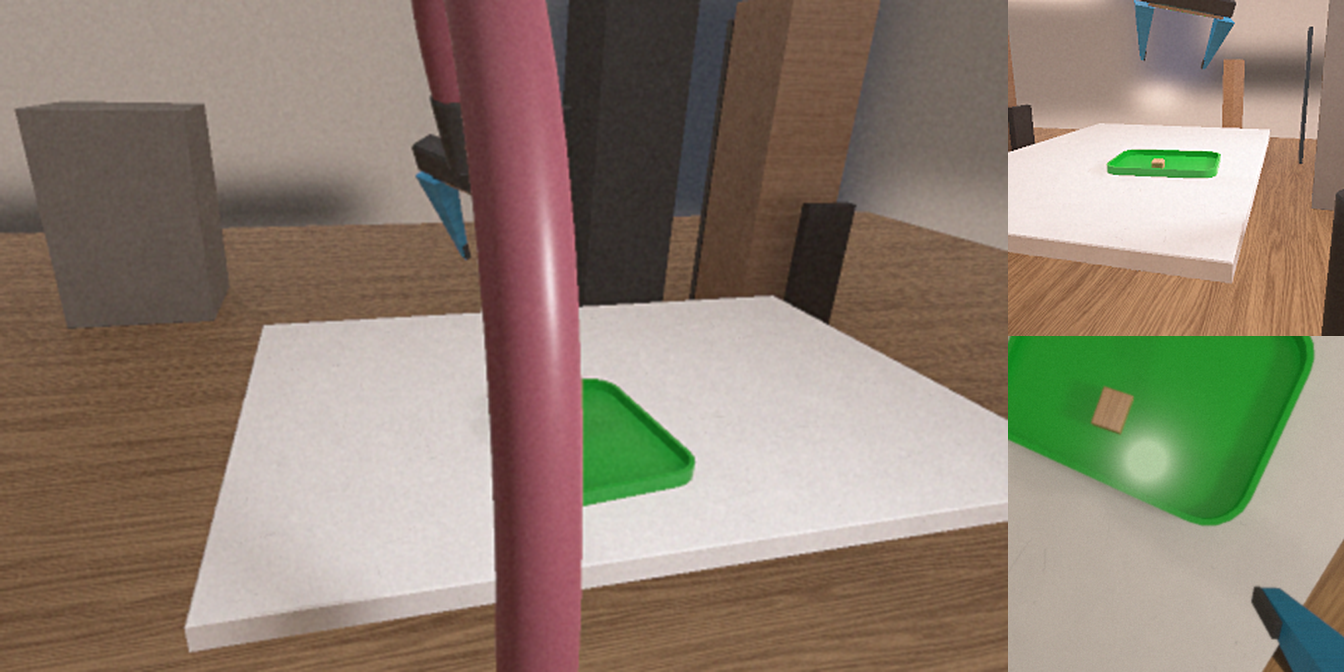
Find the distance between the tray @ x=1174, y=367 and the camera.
35.9 centimetres
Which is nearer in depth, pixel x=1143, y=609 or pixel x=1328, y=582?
Pixel x=1143, y=609
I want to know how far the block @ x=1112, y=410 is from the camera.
34.0 centimetres
